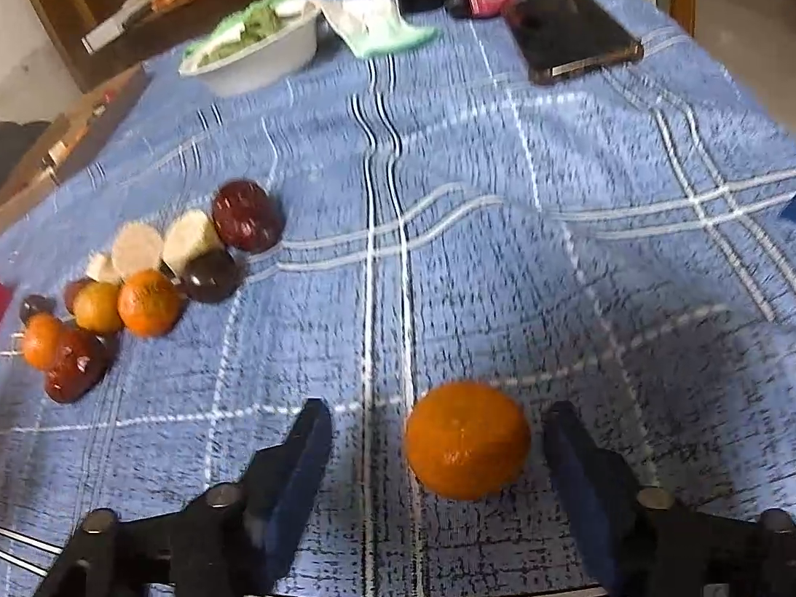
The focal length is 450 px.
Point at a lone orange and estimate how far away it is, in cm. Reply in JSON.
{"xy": [468, 440], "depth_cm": 10.9}
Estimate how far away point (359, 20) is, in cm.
34.3
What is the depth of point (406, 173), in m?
0.220
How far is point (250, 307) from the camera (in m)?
0.195
